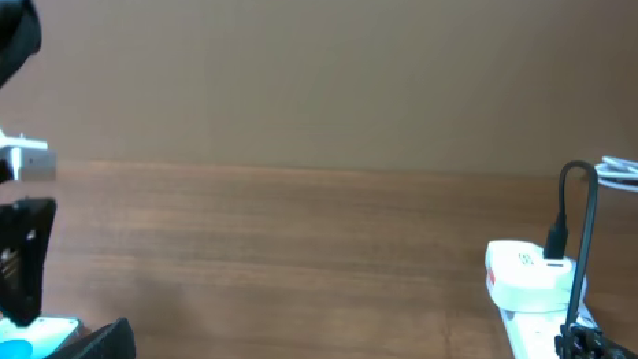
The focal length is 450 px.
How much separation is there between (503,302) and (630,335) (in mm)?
115

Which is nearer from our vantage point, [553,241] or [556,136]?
[553,241]

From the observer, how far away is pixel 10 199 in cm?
57.8

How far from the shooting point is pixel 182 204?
556 mm

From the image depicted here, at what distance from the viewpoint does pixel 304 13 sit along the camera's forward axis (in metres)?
0.569

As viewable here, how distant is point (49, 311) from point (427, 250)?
349mm

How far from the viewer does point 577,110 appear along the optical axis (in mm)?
579

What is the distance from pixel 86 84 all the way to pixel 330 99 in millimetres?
344

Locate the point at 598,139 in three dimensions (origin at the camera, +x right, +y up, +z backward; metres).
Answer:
(0.390, 0.056, -0.591)

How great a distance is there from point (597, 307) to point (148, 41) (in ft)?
1.986

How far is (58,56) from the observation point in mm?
632

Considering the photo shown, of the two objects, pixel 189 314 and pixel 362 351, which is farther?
pixel 189 314

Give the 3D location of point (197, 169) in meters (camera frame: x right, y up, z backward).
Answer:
(-0.174, 0.015, -0.657)

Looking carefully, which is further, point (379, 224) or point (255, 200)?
point (255, 200)

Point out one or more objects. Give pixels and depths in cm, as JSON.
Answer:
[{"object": "black plug", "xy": [556, 234], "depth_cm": 33.3}]

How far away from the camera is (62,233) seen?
1.641 ft

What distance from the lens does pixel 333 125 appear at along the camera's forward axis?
24.71 inches

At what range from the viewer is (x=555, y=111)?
583mm
